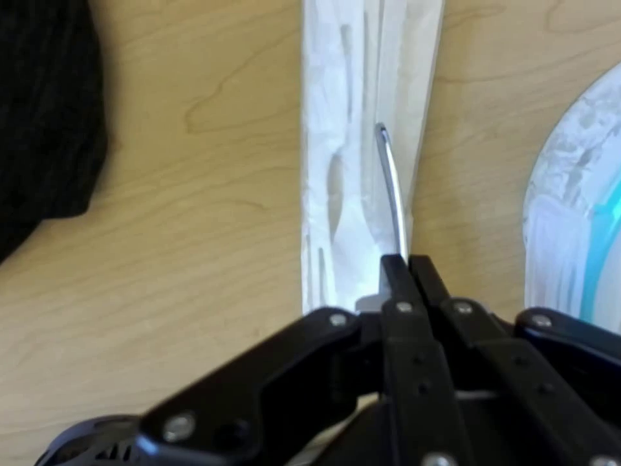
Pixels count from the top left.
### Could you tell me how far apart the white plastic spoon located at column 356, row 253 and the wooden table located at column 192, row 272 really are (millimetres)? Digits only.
82

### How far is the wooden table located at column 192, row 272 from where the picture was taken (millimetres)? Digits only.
238

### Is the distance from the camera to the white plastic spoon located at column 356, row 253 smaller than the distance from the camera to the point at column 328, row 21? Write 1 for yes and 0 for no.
0

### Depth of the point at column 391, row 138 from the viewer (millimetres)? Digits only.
204

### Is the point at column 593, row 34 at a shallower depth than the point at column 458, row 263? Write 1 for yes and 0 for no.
1

